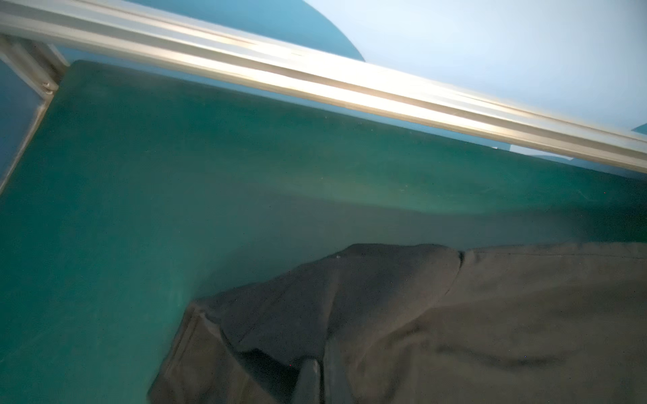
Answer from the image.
At what distance from the camera does the spot at [549, 282] appear (cm)? Round it. Format: JSON
Answer: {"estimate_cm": 27}
Depth to the spot at [292, 21], please. Measure in cm. Round it. Format: JSON
Answer: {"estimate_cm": 22}
In this picture, how far from the camera is the spot at [165, 146] (cm)? Round it. Format: JSON
Answer: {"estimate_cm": 25}
Distance of the spot at [229, 38] relative to the spot at [277, 159] (cm)? Round it. Format: JSON
Answer: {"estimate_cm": 12}
Range to the spot at [229, 38] (cm)? Round it. Format: JSON
Answer: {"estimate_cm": 21}
Where along the depth axis is the spot at [277, 159], counting from the camera (cm)? Round it. Format: JSON
Answer: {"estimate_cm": 27}
Tell me which of the spot at [416, 18] and the spot at [576, 79] is more distant from the lens. Format: JSON
Answer: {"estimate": "spot at [576, 79]"}
